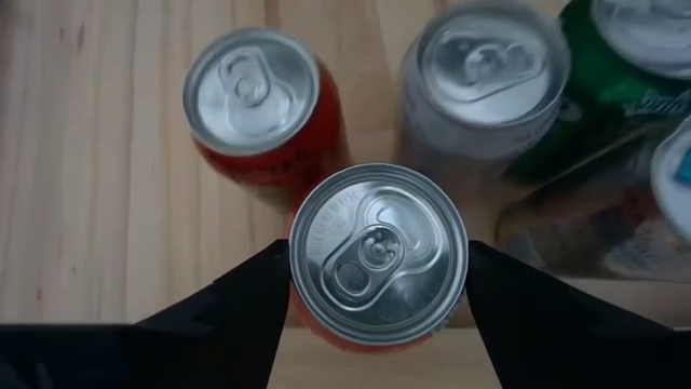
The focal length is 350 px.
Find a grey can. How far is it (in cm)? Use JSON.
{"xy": [600, 226], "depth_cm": 12.5}
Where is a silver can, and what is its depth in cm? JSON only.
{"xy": [380, 238], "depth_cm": 10.8}
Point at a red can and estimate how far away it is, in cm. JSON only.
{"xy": [260, 95], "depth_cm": 13.5}
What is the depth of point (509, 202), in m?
0.235
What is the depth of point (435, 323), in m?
0.100
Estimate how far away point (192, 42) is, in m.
0.291
